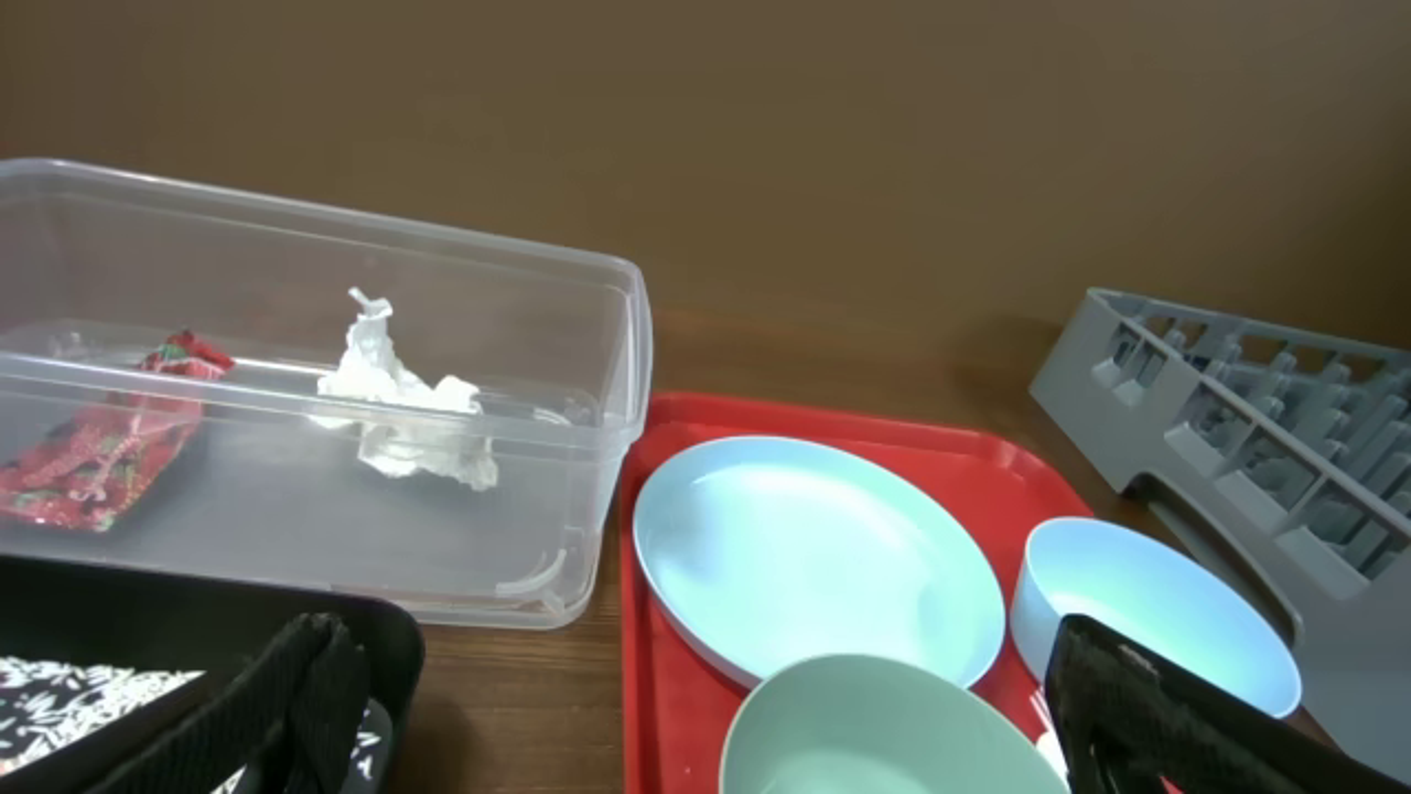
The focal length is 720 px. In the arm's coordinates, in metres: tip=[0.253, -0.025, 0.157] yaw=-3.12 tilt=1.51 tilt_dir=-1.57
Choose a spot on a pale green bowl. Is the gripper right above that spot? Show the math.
Pale green bowl: pixel (854, 726)
Where the gripper would land: below the image
Error right in the image ≈ 0.091 m
Error up in the image ≈ 0.105 m
Image right, in the arm's axes = (cos(yaw), sin(yaw)) = (cos(-3.12), sin(-3.12)) = (-1.000, -0.022)
Image up, in the arm's axes = (-sin(yaw), cos(yaw)) = (0.022, -1.000)
Move = error right × image right + error up × image up = 0.091 × (-1.000, -0.022) + 0.105 × (0.022, -1.000) = (-0.089, -0.107) m
New position = tip + move = (0.253, -0.025) + (-0.089, -0.107) = (0.164, -0.132) m
Length of the move = √((-0.089)² + (-0.107)²) = 0.139 m
Lined up (within 0.02 m)? 0.139 ≥ 0.02, so no
